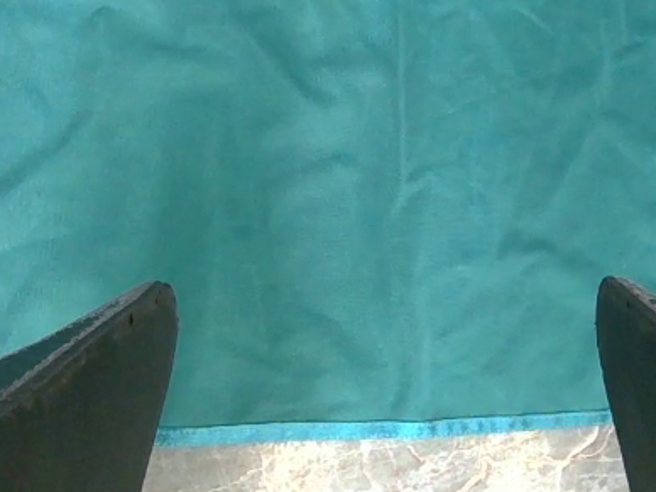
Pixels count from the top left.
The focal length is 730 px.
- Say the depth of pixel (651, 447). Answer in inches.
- 4.5 in.
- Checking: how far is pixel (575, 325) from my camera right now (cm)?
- 40.1 cm.
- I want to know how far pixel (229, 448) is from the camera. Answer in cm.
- 33.7 cm.
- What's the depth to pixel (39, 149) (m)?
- 0.311 m.
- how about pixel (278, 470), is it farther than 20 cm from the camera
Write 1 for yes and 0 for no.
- 1
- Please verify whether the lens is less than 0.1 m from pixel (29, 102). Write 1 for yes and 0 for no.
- 0
